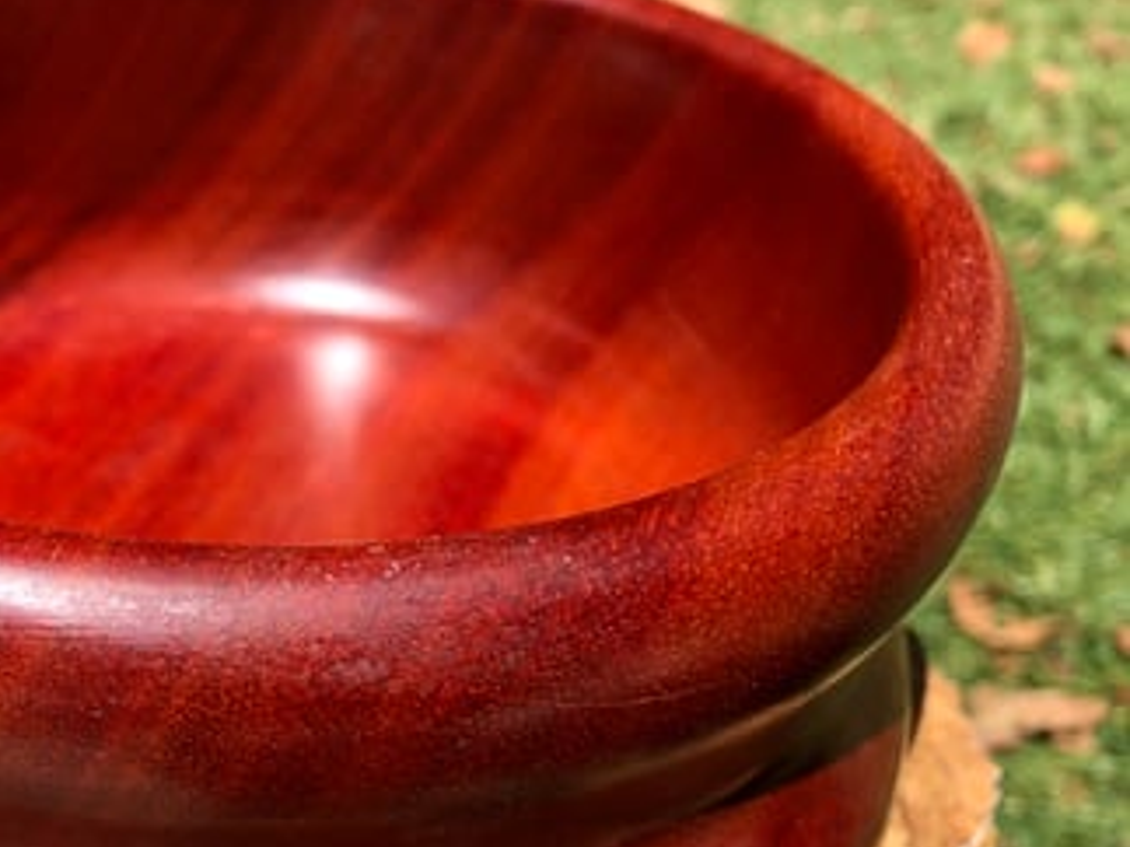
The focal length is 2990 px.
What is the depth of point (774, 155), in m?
0.719
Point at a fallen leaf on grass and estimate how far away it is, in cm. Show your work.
Pixel: (1037, 715)
Opposite edges: (967, 705), (1103, 719)
Span in the image = sqrt((1103 - 967)**2 + (719 - 705)**2) = 137 px
Actual span ~ 4.5 cm
Distance from the camera = focal length * actual span / span in the image = 2990 * 4.5 / 137 = 98.2 cm
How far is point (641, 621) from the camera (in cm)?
51.1
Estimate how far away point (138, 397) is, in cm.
80.6
